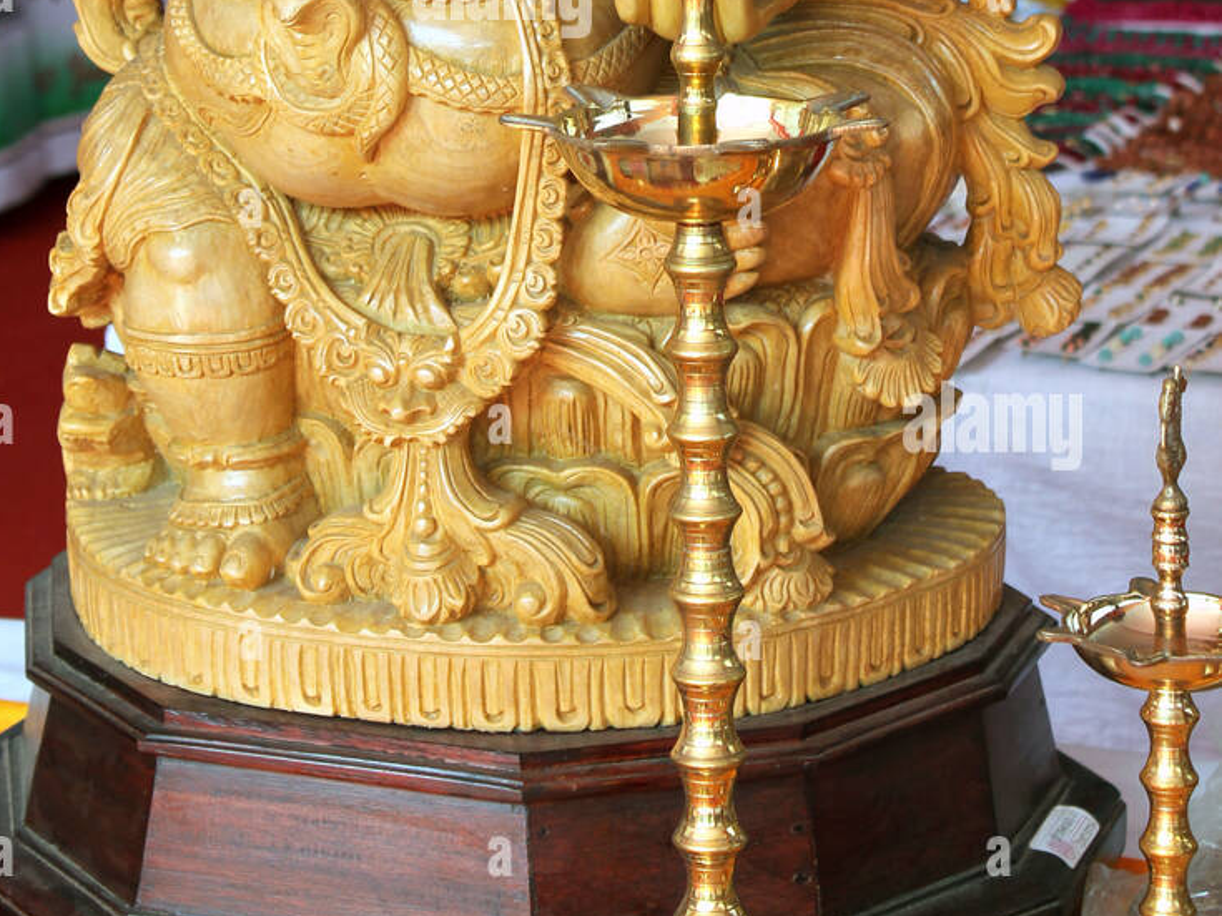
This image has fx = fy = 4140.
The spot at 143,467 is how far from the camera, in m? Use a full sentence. In camera coordinates, the spot at 143,467 has a depth of 2.037 m.
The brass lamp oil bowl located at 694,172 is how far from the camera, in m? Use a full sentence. In camera coordinates, the brass lamp oil bowl located at 694,172 has a depth of 1.600 m.
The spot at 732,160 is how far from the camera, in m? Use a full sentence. In camera coordinates, the spot at 732,160 has a depth of 1.596 m.
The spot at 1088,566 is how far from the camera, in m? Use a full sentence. In camera coordinates, the spot at 1088,566 has a depth of 2.454 m.
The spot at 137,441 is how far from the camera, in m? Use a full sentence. In camera coordinates, the spot at 137,441 has a depth of 2.036 m.
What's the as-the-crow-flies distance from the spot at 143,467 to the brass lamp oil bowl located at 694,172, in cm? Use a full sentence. The actual distance between the spot at 143,467 and the brass lamp oil bowl located at 694,172 is close to 52.7 cm.
